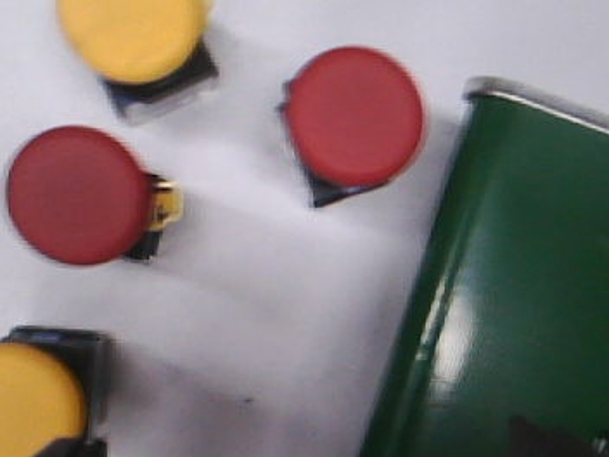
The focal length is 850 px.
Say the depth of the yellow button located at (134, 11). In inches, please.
Approximately 8.9 in
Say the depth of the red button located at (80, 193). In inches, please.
Approximately 8.9 in
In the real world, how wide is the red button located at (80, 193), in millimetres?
Approximately 37 mm
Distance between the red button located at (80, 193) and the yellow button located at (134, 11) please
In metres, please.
Approximately 0.050 m
